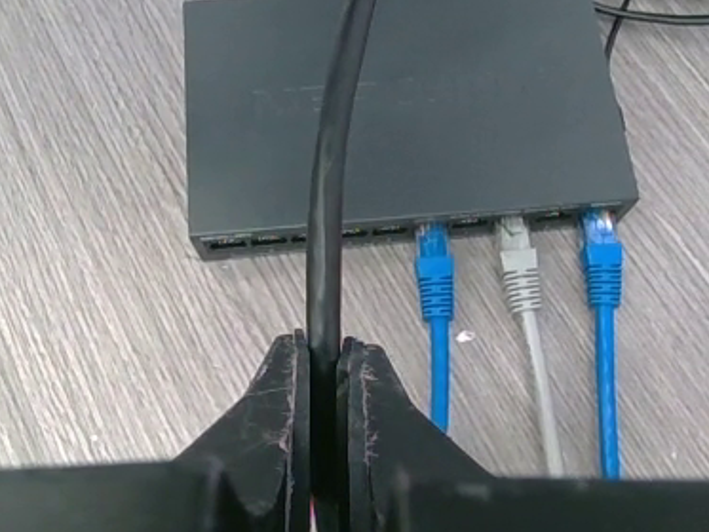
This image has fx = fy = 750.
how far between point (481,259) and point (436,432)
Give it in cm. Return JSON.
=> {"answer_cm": 18.9}
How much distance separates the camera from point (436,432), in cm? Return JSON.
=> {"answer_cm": 9.4}
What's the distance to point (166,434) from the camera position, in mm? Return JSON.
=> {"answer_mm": 256}
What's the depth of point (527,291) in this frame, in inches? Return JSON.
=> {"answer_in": 10.1}
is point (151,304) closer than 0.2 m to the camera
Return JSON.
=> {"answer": false}
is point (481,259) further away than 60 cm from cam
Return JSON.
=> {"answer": false}
